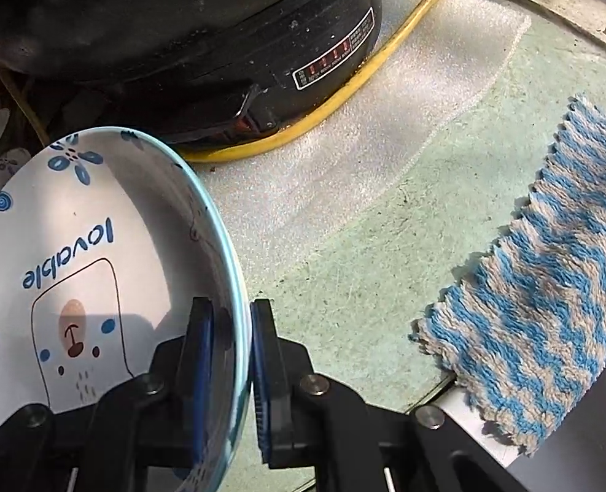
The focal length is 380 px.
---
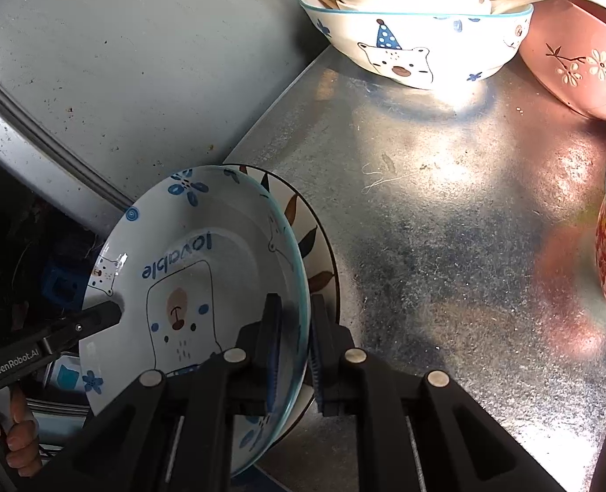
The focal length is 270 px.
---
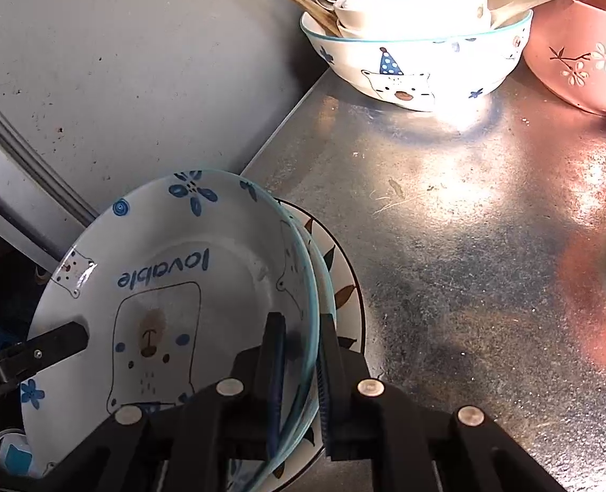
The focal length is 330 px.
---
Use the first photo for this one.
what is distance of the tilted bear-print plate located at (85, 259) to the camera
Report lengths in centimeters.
15.5
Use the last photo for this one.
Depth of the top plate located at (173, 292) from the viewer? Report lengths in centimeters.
16.3
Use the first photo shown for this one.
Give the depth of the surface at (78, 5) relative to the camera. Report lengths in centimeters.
9.5
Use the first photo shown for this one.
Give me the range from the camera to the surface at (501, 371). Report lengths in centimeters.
13.8
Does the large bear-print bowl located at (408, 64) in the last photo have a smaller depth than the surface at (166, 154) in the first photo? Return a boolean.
false
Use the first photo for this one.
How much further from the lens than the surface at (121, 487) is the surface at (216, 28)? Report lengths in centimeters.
8.5
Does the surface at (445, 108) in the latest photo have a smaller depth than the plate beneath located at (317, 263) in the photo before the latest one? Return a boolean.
false
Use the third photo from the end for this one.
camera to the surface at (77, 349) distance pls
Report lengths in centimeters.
14.2
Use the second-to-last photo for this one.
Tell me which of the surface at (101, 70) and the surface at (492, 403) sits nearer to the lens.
surface at (492, 403)
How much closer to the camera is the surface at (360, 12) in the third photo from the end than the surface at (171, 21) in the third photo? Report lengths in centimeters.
4.5
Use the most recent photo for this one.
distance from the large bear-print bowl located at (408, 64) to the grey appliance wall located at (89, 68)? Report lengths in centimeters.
23.0
